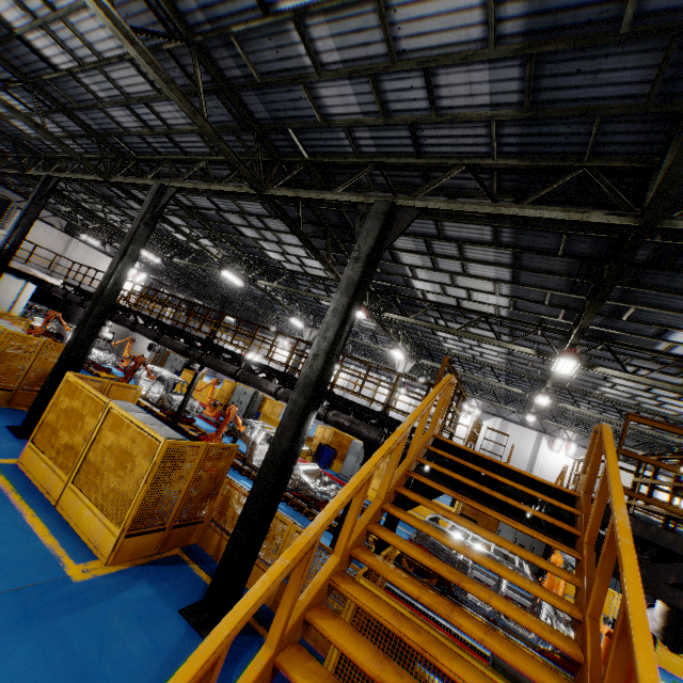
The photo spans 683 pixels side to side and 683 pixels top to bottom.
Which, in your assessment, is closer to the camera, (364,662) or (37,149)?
(364,662)

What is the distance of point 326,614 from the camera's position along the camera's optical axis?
9.73ft

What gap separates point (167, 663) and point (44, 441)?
18.6 feet

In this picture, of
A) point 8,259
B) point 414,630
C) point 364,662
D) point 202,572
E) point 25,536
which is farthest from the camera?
point 8,259

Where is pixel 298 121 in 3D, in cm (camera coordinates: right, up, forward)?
(-92, 469, 727)

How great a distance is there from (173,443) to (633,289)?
10.7 meters

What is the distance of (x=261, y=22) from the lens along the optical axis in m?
5.42

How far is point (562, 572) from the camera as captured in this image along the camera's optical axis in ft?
11.4

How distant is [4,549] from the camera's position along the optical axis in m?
5.34

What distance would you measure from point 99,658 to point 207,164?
35.1 feet

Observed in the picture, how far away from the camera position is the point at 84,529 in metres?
6.31

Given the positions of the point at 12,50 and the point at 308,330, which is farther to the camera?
the point at 308,330

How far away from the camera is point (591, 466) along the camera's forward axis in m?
4.51

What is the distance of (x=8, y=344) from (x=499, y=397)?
2965cm

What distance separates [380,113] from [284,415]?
570 centimetres

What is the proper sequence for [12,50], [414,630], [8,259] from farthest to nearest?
[8,259] > [12,50] > [414,630]

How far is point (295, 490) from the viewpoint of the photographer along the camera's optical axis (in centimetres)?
1207

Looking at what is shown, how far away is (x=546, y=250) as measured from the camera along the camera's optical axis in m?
8.06

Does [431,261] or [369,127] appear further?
[431,261]

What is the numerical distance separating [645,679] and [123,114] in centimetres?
1404

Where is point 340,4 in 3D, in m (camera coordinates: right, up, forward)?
(-0.01, 4.64, 4.71)

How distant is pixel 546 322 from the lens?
11727 mm

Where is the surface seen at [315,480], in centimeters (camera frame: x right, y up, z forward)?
(-101, -538, 1319)
